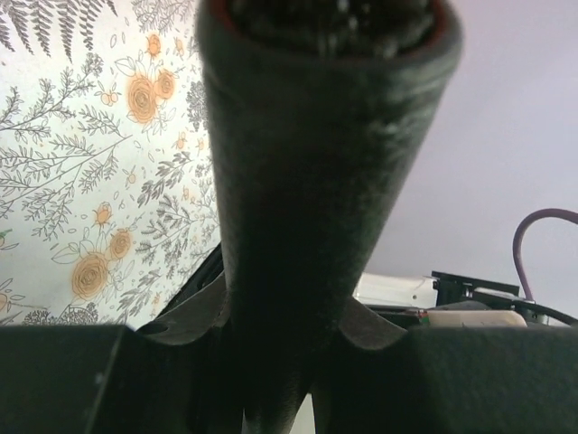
From where this photo was taken, how far away is the point at column 204, row 278? Answer in cm.
Answer: ~51 cm
Is the point at column 527, row 101 at less than 27 cm from the camera? (yes/no)
Answer: no
Camera distance of the point at column 197, row 214? Answer in cm.
Answer: ~47 cm
Which of the point at column 16, row 254 and the point at column 73, row 320 is at the greater distance from the camera?
Answer: the point at column 73, row 320
What depth would a depth sensor at the camera report for the point at column 408, row 212? Answer in cm.
Answer: ~78 cm
What's the range from the camera to the point at column 186, row 44? Answer in cm.
Answer: ~40 cm
How far is the point at column 16, row 254 to the point at column 186, row 44? Answer in cm.
Answer: ~28 cm
For the log: distance between the point at column 204, row 278 and the point at column 408, row 212? Answer in cm.
Answer: ~48 cm
